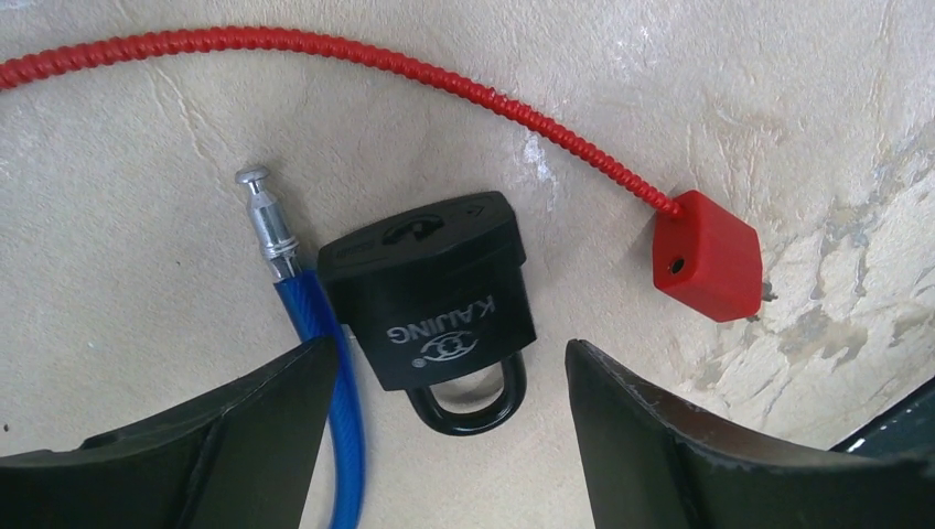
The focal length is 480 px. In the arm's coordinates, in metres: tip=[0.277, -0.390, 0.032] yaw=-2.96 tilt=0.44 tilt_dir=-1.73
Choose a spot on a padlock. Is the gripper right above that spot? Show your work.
Padlock: pixel (428, 292)
Going straight down, the gripper lands at: (449, 346)
Error right in the picture ~ -0.006 m
Error up in the picture ~ 0.026 m
Picture right, in the arm's axes = (cos(yaw), sin(yaw)) = (cos(-2.96), sin(-2.96)) = (-0.984, -0.181)
Picture up, in the arm's axes = (-sin(yaw), cos(yaw)) = (0.181, -0.984)
Move = error right * picture right + error up * picture up = -0.006 * (-0.984, -0.181) + 0.026 * (0.181, -0.984) = (0.011, -0.024) m
Goal = tip + move = (0.277, -0.390) + (0.011, -0.024) = (0.288, -0.414) m
Distance to move = sqrt(0.011**2 + (-0.024)**2) = 0.026 m
Lined up (within 0.02 m)? 0.026 >= 0.02, so no
